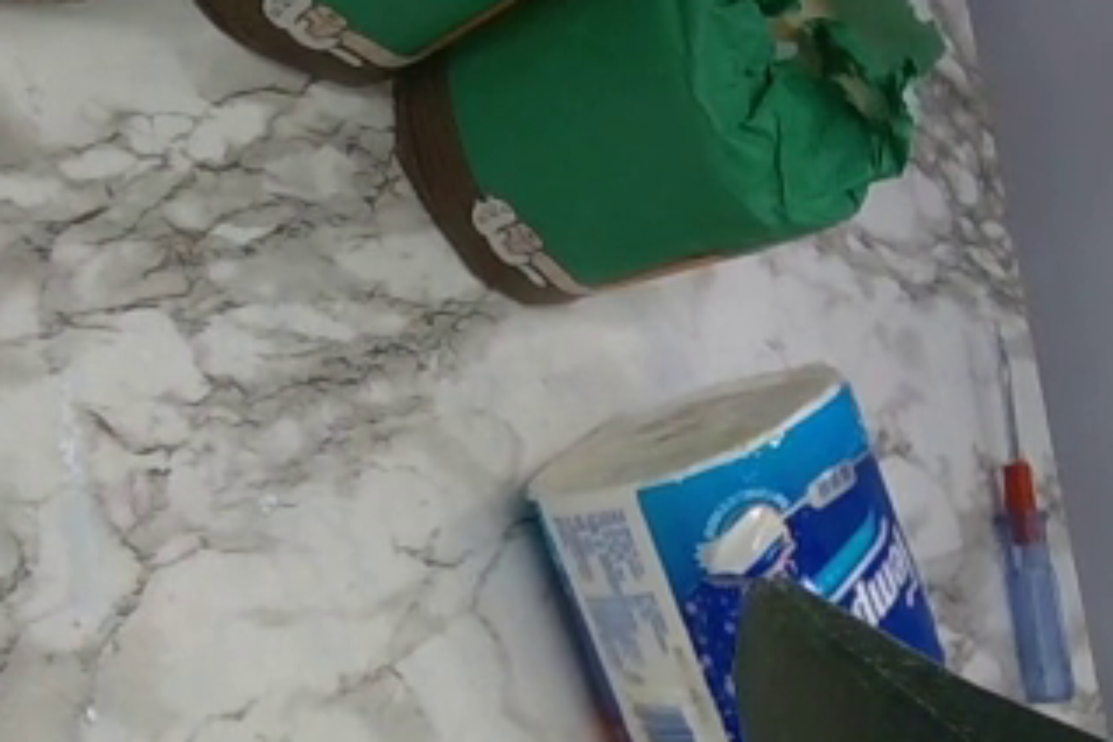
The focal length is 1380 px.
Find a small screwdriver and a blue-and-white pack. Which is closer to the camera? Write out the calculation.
Small screwdriver: at (1030, 582), depth ~ 68.4 cm
Blue-and-white pack: at (729, 491), depth ~ 40.3 cm
Comparison: 40.3 < 68.4
Answer: blue-and-white pack
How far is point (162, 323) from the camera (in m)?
0.394
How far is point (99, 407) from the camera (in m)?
0.377
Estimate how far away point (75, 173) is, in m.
0.384
